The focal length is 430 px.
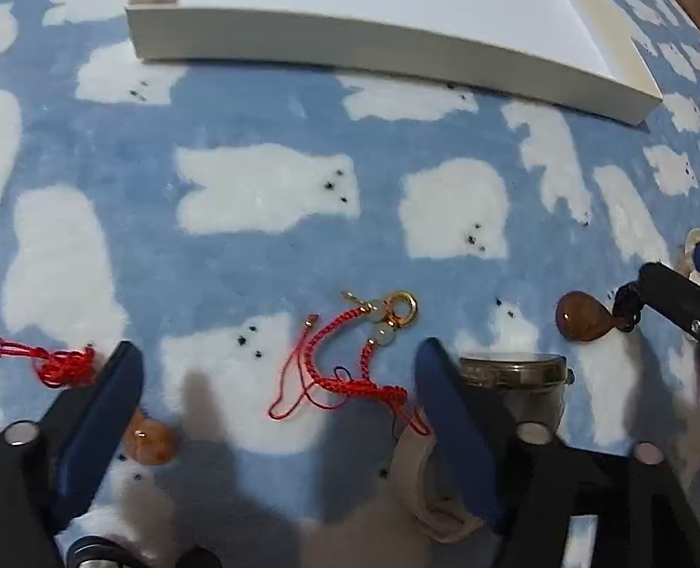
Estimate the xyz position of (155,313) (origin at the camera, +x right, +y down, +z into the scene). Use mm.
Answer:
(-70, 12, 147)

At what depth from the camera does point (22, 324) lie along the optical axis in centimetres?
13.1

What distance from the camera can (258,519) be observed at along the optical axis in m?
0.136

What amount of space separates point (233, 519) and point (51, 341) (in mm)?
93

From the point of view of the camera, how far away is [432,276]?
178 mm

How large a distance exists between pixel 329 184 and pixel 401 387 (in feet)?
0.284

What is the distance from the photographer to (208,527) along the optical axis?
0.131 metres

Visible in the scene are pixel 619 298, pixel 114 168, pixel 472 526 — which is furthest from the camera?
pixel 619 298

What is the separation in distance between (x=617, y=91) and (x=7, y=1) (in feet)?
1.270

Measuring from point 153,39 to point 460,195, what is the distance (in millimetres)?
159

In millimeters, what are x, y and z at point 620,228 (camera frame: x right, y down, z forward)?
(159, -27, 217)

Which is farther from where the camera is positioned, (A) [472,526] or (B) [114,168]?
(B) [114,168]

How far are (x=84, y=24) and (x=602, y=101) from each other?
0.312 meters

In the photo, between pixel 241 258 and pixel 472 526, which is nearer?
pixel 472 526

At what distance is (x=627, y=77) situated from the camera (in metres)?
0.249

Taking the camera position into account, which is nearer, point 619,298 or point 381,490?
point 381,490

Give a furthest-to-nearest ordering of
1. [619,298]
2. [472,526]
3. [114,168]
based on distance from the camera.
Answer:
1. [619,298]
2. [114,168]
3. [472,526]

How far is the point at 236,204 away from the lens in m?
0.166

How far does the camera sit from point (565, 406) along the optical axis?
0.580ft

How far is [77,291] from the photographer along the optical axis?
0.141 meters

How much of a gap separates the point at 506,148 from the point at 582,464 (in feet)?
0.574

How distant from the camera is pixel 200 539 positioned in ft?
0.422

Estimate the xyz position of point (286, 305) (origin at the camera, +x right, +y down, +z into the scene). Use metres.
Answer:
(-0.023, 0.008, 0.160)
